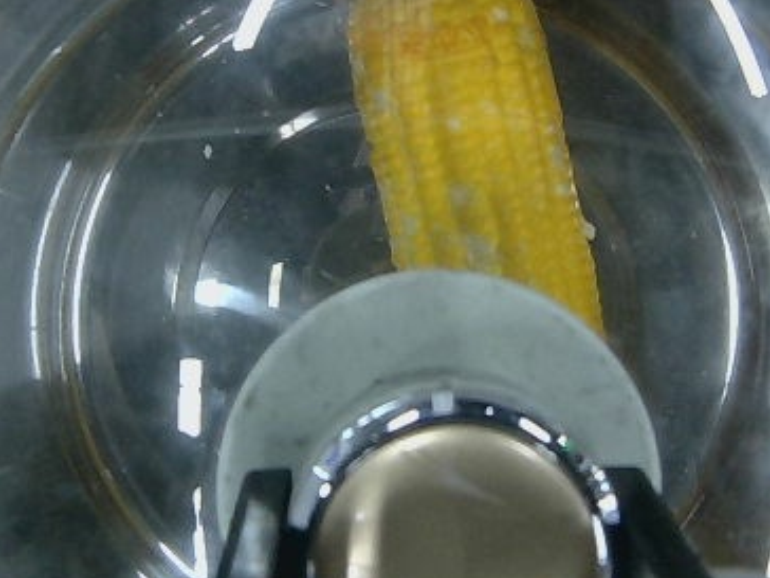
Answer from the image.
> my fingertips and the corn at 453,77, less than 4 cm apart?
no
